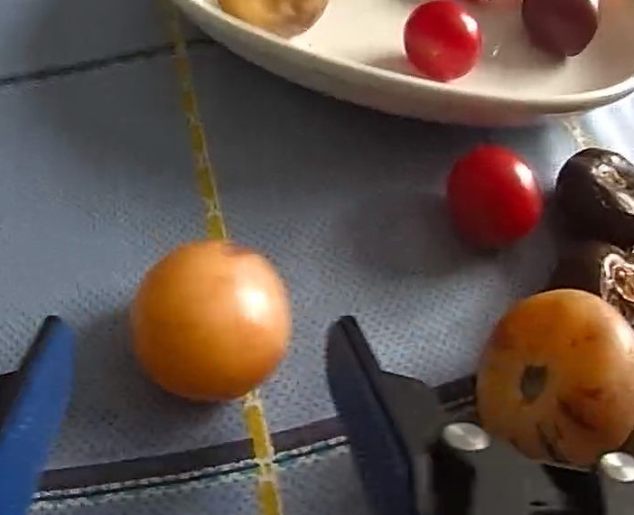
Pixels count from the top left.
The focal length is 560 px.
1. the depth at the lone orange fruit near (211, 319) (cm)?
11.6
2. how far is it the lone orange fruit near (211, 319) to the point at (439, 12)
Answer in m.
0.142
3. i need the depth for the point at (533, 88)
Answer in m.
0.215
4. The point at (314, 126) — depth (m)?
0.197
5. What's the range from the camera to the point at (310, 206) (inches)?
6.9
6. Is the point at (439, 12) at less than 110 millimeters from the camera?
No
